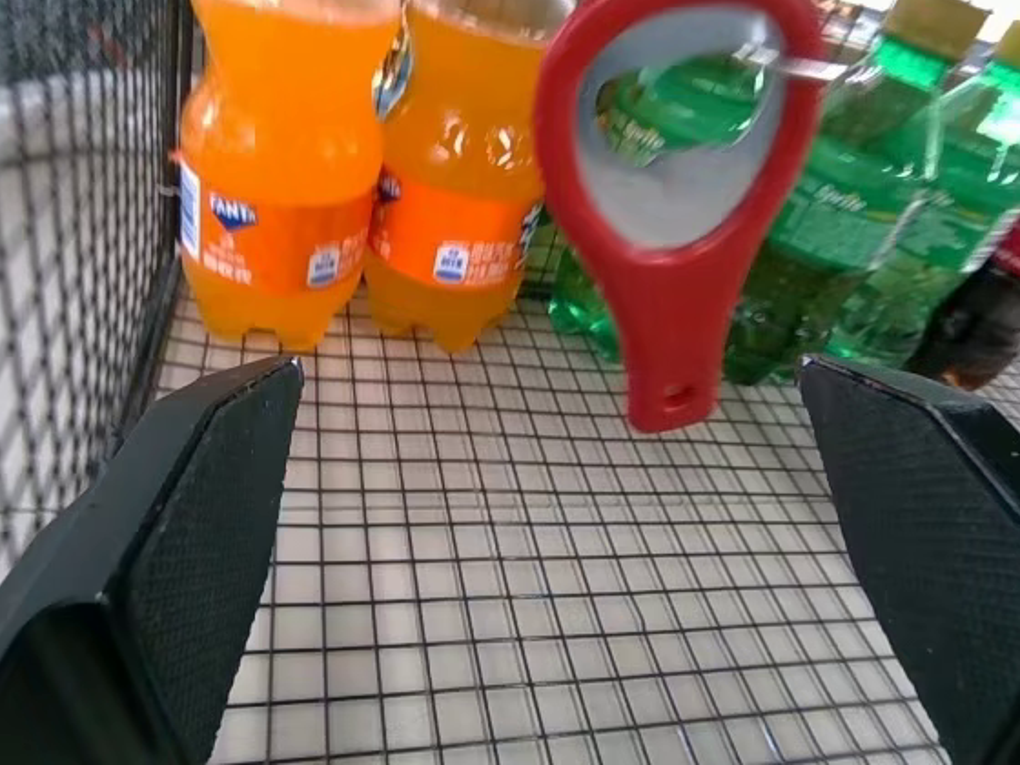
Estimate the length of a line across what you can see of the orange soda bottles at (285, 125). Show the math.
Actual size ≈ 6.0 cm
Opposite edges: (182, 120), (379, 130)
Size in the image = √((379 - 182)² + (130 - 120)²) = 197 px
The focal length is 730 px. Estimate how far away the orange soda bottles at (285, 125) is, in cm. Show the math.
Depth = focal length × actual size / size in the image = 730 × 6.0 / 197 = 22.2 cm
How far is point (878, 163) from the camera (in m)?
0.260
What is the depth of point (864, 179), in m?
0.261
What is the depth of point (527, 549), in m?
0.221
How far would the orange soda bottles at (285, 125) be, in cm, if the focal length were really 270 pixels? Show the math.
Depth = focal length × actual size / size in the image = 270 × 6.0 / 197 = 8.2 cm
